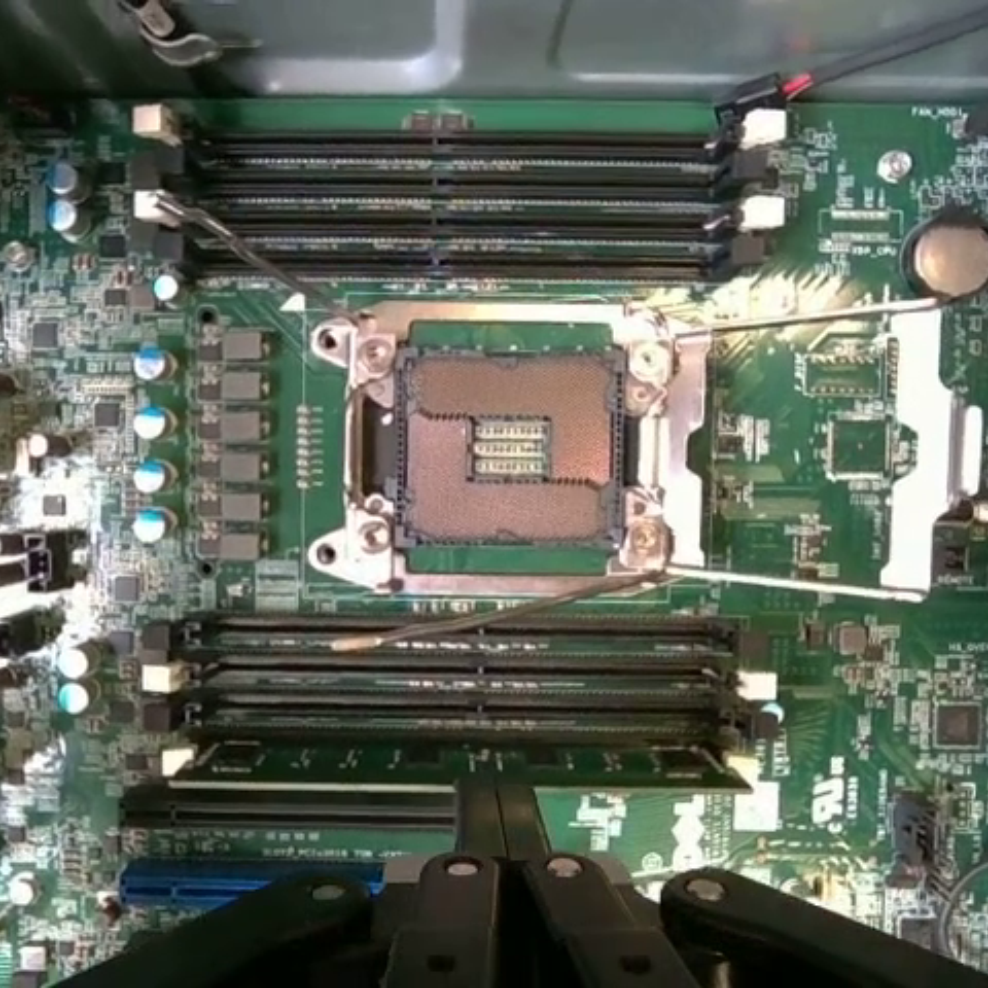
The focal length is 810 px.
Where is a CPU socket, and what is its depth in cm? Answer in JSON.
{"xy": [515, 437], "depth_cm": 21.2}
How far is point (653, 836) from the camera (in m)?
0.216
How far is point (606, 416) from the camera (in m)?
0.210
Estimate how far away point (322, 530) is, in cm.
21.5
